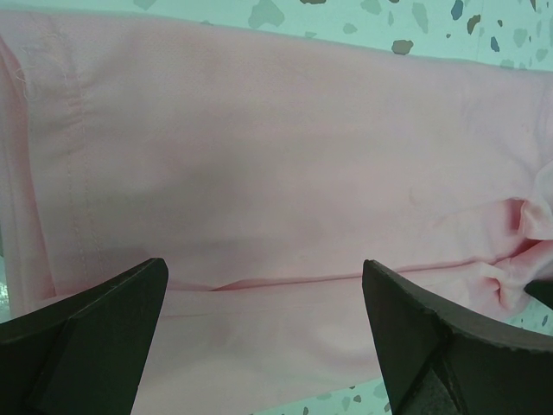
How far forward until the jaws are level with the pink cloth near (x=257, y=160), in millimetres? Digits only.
70
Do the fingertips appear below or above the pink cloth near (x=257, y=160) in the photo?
below
